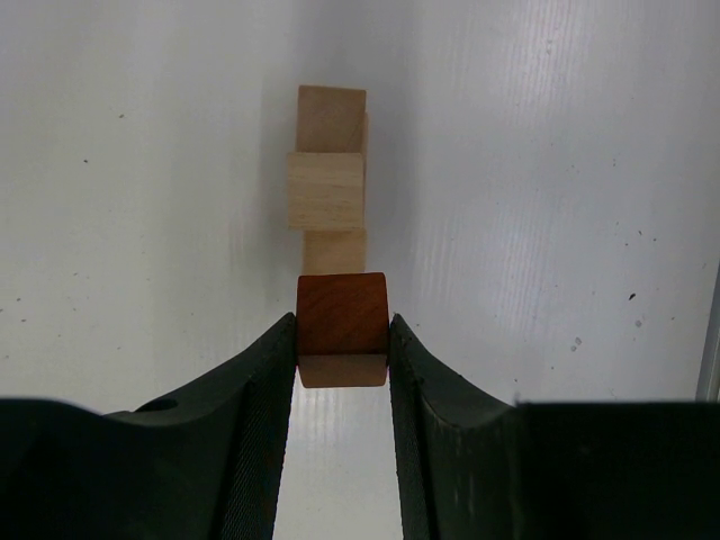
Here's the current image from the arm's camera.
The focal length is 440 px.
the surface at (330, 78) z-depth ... 23.3 centimeters.
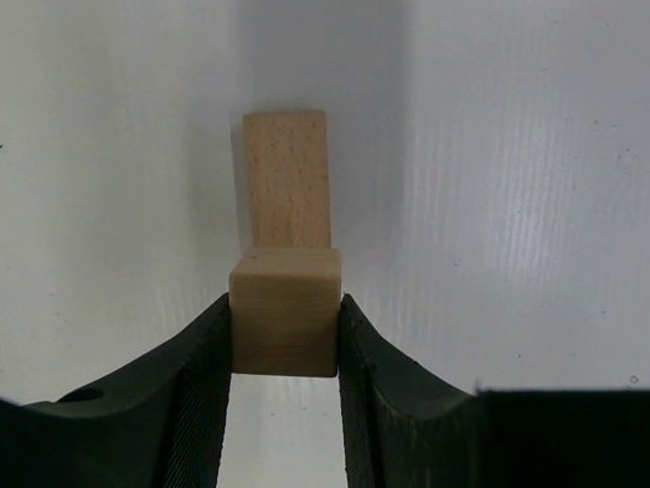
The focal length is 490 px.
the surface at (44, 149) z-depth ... 18.6 centimeters.
